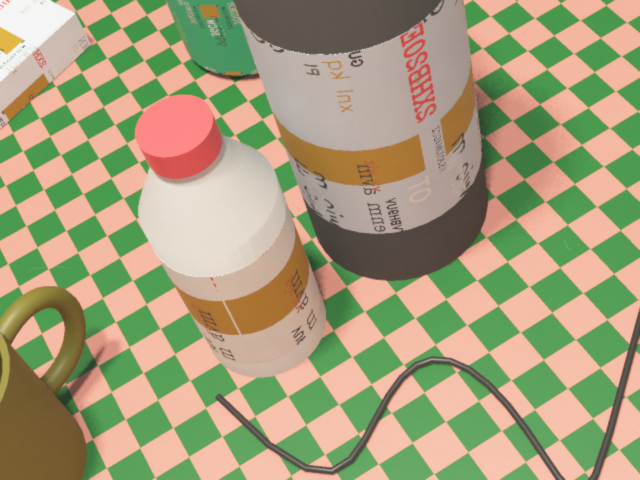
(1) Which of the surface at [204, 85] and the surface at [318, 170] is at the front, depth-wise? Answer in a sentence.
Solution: The closer one is the surface at [318, 170].
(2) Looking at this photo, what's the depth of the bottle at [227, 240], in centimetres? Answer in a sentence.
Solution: I'd estimate 42.6 centimetres.
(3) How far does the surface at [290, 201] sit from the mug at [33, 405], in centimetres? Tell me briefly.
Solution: Just about 17.5 centimetres.
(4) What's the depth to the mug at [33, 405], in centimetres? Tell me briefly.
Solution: Maybe 45.6 centimetres.
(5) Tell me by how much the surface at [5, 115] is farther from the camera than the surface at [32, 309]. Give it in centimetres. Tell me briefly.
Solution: 16.5 centimetres farther.
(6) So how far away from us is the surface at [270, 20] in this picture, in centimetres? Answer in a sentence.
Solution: The camera is 39.8 centimetres from the surface at [270, 20].
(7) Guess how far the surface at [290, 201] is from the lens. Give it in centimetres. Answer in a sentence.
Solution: It's roughly 56.6 centimetres from the lens.
